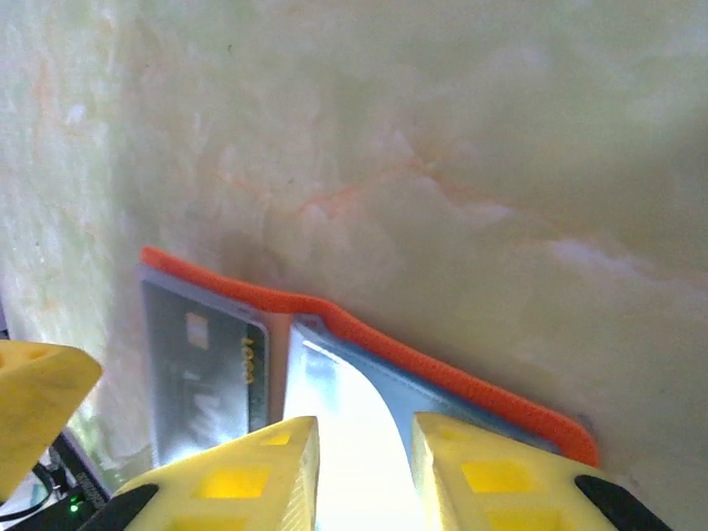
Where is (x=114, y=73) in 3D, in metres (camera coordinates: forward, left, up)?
(0.172, 0.098, 0.078)

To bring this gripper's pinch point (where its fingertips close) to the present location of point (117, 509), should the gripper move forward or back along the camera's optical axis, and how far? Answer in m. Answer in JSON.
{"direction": "back", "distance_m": 0.034}

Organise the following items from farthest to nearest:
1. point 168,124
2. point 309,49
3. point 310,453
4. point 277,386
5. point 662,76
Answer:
point 168,124, point 277,386, point 309,49, point 310,453, point 662,76

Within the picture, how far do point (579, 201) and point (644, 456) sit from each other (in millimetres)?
46

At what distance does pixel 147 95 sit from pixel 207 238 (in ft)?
0.195

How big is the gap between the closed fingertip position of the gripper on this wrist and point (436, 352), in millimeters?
24

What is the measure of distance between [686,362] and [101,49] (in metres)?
0.217

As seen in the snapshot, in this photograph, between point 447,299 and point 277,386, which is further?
point 277,386

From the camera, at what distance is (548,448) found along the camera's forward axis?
3.22 inches

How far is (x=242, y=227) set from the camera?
138mm

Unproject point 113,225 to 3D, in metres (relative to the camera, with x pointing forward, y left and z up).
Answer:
(0.207, 0.118, 0.020)

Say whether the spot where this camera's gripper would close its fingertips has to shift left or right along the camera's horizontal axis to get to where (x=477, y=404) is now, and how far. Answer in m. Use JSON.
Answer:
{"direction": "right", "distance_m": 0.024}

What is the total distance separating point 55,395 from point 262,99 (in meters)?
0.121

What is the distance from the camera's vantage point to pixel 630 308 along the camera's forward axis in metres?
0.072

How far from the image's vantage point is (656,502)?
7.6 cm

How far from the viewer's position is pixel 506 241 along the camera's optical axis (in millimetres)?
83

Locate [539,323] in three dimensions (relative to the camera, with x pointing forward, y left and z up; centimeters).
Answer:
(8.2, -3.5, -1.1)

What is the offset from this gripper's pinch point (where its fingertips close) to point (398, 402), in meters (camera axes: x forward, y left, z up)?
(0.009, -0.008, 0.004)

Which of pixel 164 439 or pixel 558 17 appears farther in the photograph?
pixel 164 439

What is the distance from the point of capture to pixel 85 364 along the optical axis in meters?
0.146

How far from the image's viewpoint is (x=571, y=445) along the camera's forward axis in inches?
3.19

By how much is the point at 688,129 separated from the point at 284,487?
0.259ft

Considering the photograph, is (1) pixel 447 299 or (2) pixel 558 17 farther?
(1) pixel 447 299

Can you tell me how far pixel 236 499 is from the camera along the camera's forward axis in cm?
6.1

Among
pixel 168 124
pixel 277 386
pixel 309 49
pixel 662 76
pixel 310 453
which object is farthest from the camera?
pixel 168 124

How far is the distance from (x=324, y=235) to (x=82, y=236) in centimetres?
19.3

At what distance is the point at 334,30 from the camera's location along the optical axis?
0.322 ft
